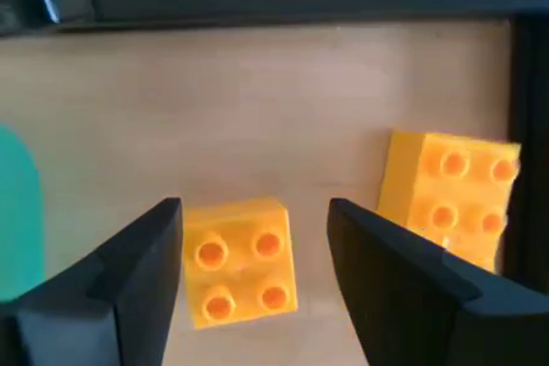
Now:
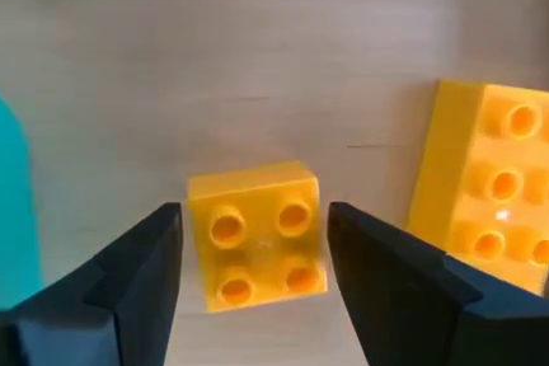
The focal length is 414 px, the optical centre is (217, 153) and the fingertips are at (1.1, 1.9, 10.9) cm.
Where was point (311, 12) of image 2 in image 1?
[283, 73]
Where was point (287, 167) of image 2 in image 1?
[263, 201]
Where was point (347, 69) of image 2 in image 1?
[313, 120]
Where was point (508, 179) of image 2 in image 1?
[446, 212]
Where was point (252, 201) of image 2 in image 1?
[233, 230]
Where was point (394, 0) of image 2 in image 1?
[353, 64]
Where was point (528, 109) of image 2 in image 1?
[458, 154]
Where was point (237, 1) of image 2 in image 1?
[222, 64]
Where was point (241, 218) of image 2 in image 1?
[224, 244]
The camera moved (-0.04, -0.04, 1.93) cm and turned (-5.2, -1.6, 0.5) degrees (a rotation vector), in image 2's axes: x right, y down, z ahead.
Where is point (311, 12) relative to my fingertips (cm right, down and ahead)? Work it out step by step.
Same point in image 1: (283, 73)
Lens distortion: small
Without the rotation = (283, 73) rotated by (5.2, 1.6, -0.5) degrees = (296, 32)
Parallax in y = 32 - 12 = 20 px
Pixels from centre = 32 - 153 = -121 px
Depth = (focal length × move down - pixels from centre × move ahead) / parallax = (414 × (-0.04) - (-121) × 1.93) / 20 = (-16.56 - (-233.53)) / 20 = 216.97 / 20 = 10.8 cm
Right of the camera = (x - centre x) × depth / focal length = (311 - 217) × 10.8 / 414 = 2.5 cm
Down from the camera = (y - centre y) × depth / focal length = (12 - 153) × 10.8 / 414 = -3.7 cm
Offset = (right, down, depth) - fingertips = (2.5, -3.7, 10.8) - (1.1, 1.9, 10.9) = (1.4, -5.6, -0.1) cm
Would the fingertips close on that exact spot? no
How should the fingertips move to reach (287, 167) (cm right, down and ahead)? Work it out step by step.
Same point in image 1: (263, 201)
Lens distortion: small
Without the rotation = (263, 201) rotated by (5.2, 1.6, -0.5) degrees = (275, 163)
Parallax in x = 275 - 287 = -12 px
Pixels from centre = 275 - 217 = 58 px
Depth = (focal length × move right - pixels from centre × move ahead) / parallax = (414 × (-0.04) - 58 × 1.93) / (-12) = (-16.56 - 111.94) / (-12) = -128.5 / (-12) = 10.7 cm
Right of the camera = (x - centre x) × depth / focal length = (287 - 217) × 10.7 / 414 = 1.8 cm
Down from the camera = (y - centre y) × depth / focal length = (167 - 153) × 10.7 / 414 = 0.4 cm
Offset = (right, down, depth) - fingertips = (1.8, 0.4, 10.7) - (1.1, 1.9, 10.9) = (0.7, -1.5, -0.2) cm
Would the fingertips close on that exact spot? maybe
